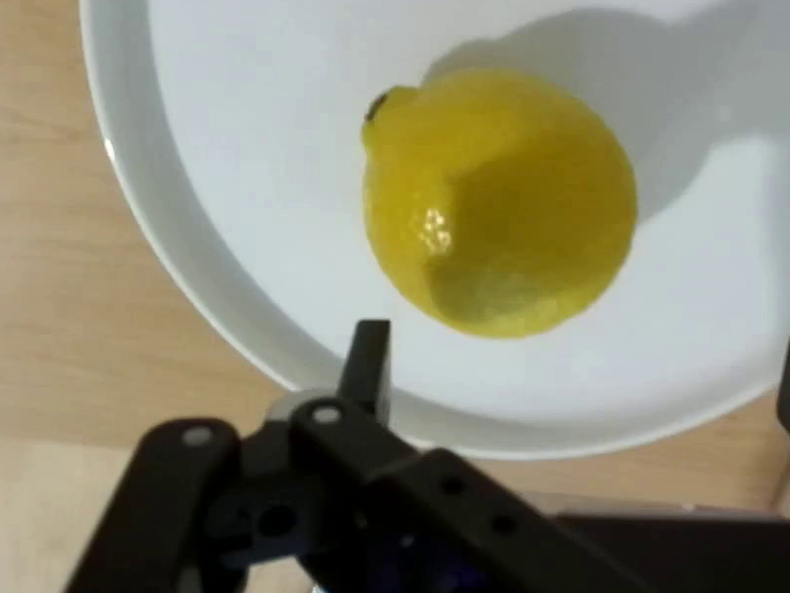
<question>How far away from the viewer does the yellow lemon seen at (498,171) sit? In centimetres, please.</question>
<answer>17.0 cm</answer>
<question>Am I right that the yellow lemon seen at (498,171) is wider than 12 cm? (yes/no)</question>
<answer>No</answer>
